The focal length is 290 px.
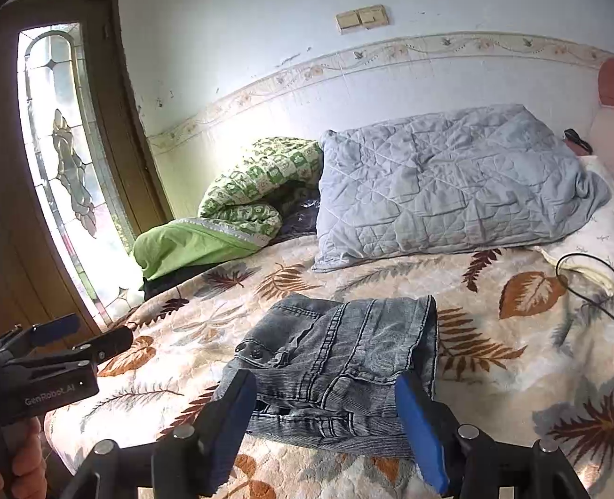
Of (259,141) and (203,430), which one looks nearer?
(203,430)

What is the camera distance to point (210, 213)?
753 mm

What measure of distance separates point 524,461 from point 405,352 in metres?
0.209

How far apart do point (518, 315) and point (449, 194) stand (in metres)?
0.259

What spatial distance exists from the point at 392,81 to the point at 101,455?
3.436 feet

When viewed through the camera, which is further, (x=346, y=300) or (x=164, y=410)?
(x=346, y=300)

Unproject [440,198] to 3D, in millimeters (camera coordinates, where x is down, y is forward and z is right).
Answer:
(-102, 495, 244)

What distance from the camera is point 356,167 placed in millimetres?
655

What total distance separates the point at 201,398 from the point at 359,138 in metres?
0.648

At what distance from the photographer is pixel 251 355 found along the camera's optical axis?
0.305m

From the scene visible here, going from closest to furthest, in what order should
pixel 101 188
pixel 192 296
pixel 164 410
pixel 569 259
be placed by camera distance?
pixel 164 410 → pixel 569 259 → pixel 192 296 → pixel 101 188

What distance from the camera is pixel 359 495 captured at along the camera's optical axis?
17.4 centimetres

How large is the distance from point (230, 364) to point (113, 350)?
0.163m

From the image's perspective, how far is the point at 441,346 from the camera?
32.4 centimetres

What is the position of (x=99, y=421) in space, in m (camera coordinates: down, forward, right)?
(0.260, 0.322, -0.353)

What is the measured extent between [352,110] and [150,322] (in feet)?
2.905

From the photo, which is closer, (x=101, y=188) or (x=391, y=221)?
(x=391, y=221)

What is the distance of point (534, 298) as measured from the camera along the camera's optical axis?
1.116 feet

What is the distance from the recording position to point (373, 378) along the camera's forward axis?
24.0 cm

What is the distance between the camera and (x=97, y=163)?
0.938 m

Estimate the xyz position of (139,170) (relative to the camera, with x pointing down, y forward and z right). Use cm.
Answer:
(-39.0, 113.3, -76.3)

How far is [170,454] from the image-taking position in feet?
0.193

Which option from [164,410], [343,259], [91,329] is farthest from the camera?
[91,329]
